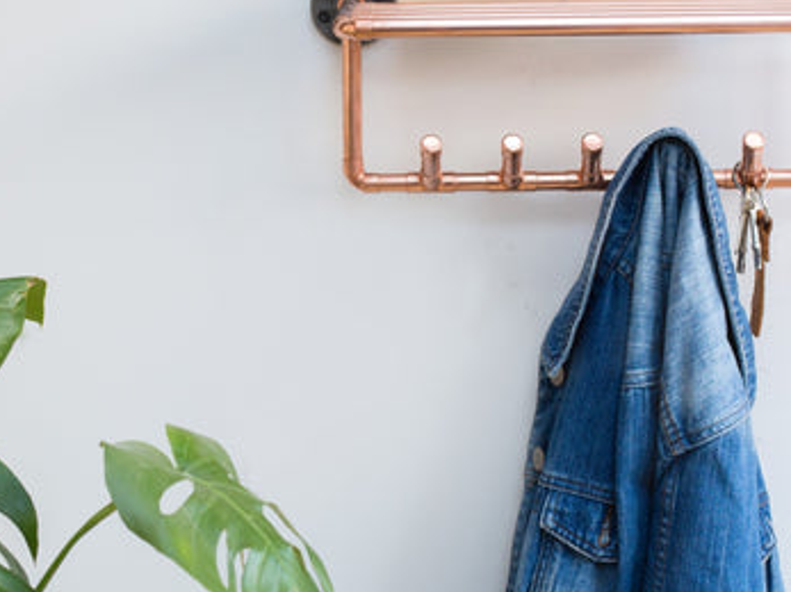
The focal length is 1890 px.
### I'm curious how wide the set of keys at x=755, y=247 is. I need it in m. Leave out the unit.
0.03

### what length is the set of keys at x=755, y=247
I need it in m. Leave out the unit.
0.12

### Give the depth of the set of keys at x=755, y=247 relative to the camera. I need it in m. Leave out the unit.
1.56

